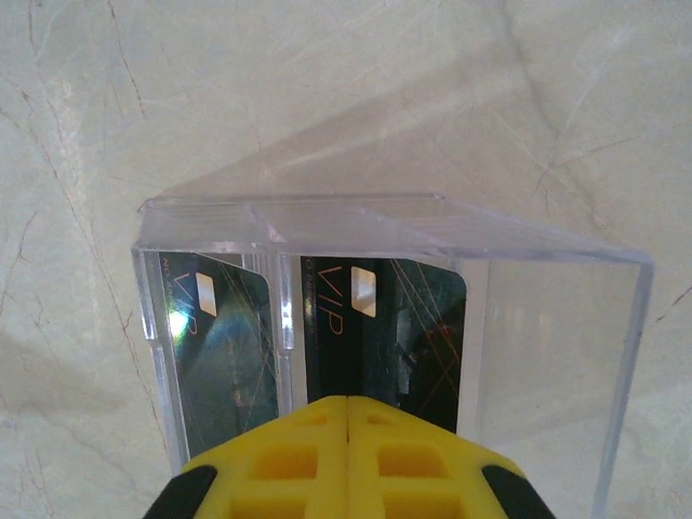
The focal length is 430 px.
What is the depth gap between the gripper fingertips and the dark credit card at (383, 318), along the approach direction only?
0.020 m
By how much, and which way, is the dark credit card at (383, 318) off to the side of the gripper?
Right: 0.009 m
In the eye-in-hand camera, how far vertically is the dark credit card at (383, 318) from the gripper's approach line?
Up: 0.014 m
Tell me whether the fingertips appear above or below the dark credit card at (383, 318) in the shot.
Below
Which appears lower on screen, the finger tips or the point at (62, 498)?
The point at (62, 498)
